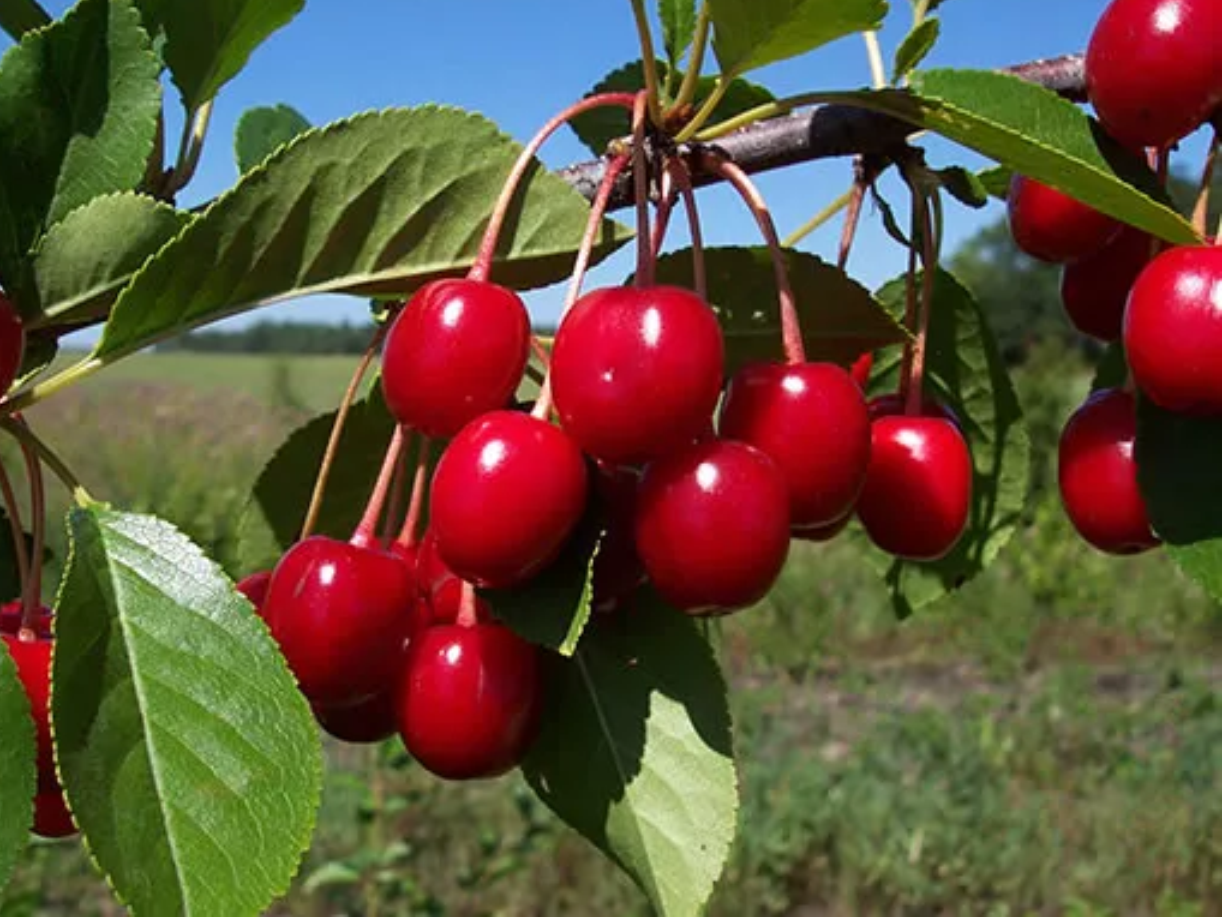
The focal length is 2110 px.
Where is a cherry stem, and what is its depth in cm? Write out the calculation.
Position in the image: (339, 430)
Edges: (301, 536), (387, 320)
Span in pixels = √((387 − 301)² + (536 − 320)²) = 232 px
True span ≈ 2.7 cm
Distance from the camera = focal length × true span / span in pixels = 2110 × 2.7 / 232 = 24.6 cm
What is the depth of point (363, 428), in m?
0.272
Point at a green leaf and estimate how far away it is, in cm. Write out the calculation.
Position in the image: (354, 226)
Edges: (114, 308), (565, 183)
Span in pixels = √((565 − 114)² + (308 − 183)²) = 468 px
True span ≈ 4.9 cm
Distance from the camera = focal length × true span / span in pixels = 2110 × 4.9 / 468 = 22.1 cm
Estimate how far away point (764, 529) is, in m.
0.210
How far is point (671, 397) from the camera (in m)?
0.207
